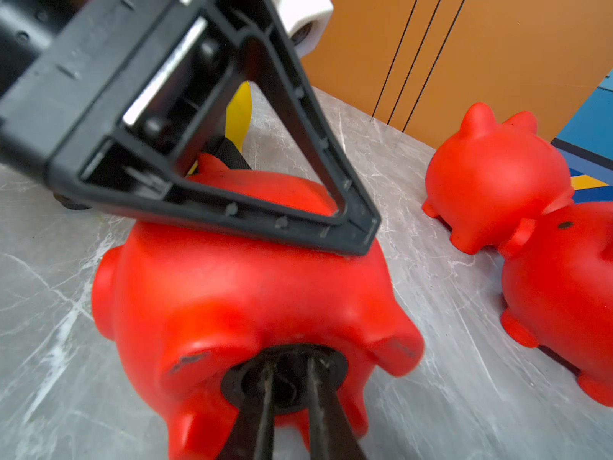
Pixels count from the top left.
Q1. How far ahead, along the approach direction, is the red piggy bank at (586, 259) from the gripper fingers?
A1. 0.065 m

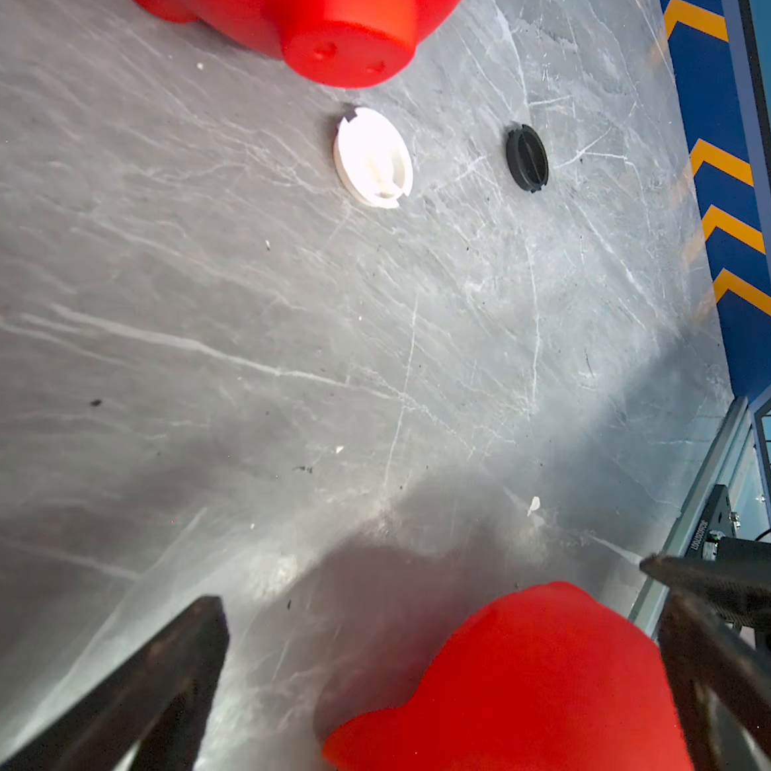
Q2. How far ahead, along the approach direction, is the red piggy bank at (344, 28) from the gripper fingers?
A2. 0.064 m

